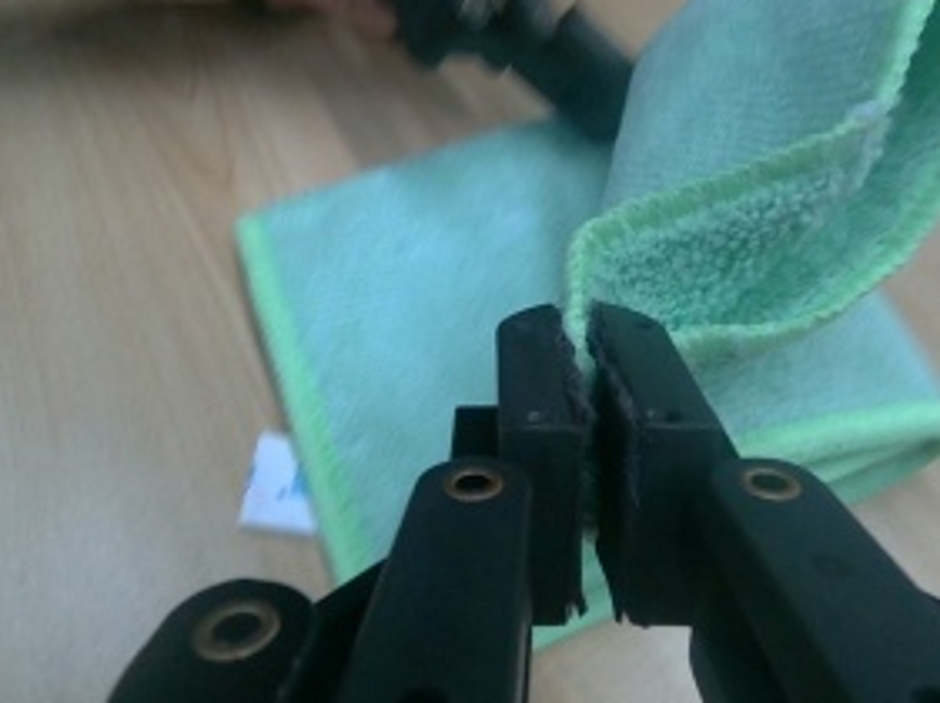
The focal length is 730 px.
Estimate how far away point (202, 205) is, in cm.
20.8
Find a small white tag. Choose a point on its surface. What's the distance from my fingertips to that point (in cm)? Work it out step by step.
Where the fingertips would meet: pixel (567, 380), depth ≈ 11.2 cm
Small white tag: pixel (279, 487), depth ≈ 16.5 cm
Forward = object depth − fingertip depth = 16.5 − 11.2 = 5.3 cm
Right of the fingertips ≈ -6.1 cm
Down from the fingertips ≈ 2.8 cm
Distance = √(forward² + right² + down²) = √(5.3² + (-6.1)² + 2.8²) = 8.6 cm
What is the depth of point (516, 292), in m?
0.187
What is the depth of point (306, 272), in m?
0.194
